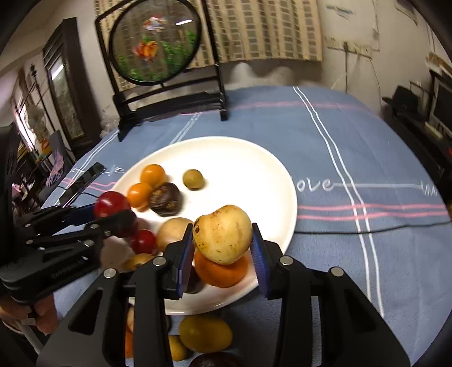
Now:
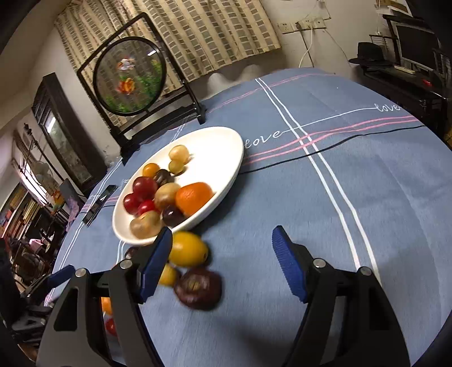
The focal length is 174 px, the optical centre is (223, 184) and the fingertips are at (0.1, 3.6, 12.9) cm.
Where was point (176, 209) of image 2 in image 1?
[193, 274]
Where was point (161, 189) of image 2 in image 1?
[168, 227]
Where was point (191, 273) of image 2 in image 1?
[207, 358]
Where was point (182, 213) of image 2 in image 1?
[200, 278]
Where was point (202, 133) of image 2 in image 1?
[231, 143]
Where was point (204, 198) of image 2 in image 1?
[237, 276]
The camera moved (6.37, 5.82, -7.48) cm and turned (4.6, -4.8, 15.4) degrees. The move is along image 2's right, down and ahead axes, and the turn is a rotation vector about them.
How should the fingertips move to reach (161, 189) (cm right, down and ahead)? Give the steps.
In image 1: (168, 227)
Lens distortion: small
With the camera's turn undone = (168, 227) rotated by (-4.6, 4.8, -15.4) degrees = (197, 252)
Parallax in y = 252 - 189 = 63 px
Pixels from centre = 252 - 184 = 68 px
Depth = (focal length * move down - pixels from centre * move ahead) / parallax = (174 * 5.82 - 68 * (-7.48)) / 63 = (1012.68 - (-508.64)) / 63 = 1521.32 / 63 = 24.1 cm
Right of the camera ≈ -9.1 cm
Down from the camera ≈ 0.7 cm
From the fingertips = (right, down, depth) - fingertips = (-9.1, 0.7, 24.1) - (0.1, 3.6, 12.9) = (-9.2, -2.9, 11.2) cm
If I closed now, would that point be between the fingertips? no
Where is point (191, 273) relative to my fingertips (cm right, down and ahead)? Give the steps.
In image 1: (207, 358)
Lens distortion: too large to triangulate
Estimated depth ≈ 14.1 cm
Right of the camera ≈ -2.9 cm
Down from the camera ≈ 8.1 cm
From the fingertips = (right, down, depth) - fingertips = (-2.9, 8.1, 14.1) - (0.1, 3.6, 12.9) = (-3.0, 4.5, 1.2) cm
If I closed now, would that point be between the fingertips? no
